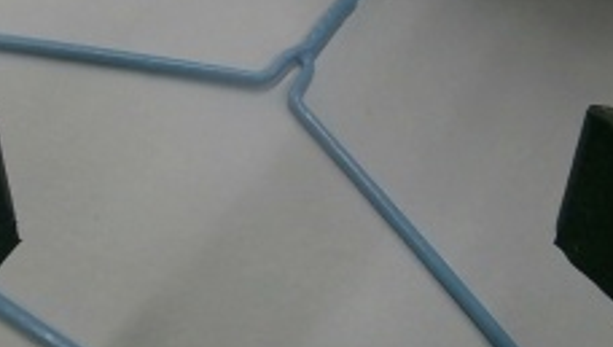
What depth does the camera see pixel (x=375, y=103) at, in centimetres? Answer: It's roughly 19.9 centimetres from the lens.
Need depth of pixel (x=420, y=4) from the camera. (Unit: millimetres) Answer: Estimated at 225 millimetres.
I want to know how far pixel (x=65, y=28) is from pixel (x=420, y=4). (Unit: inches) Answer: roughly 5.1 inches
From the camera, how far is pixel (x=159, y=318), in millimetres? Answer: The depth is 151 millimetres.
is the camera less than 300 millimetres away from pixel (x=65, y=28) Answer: yes
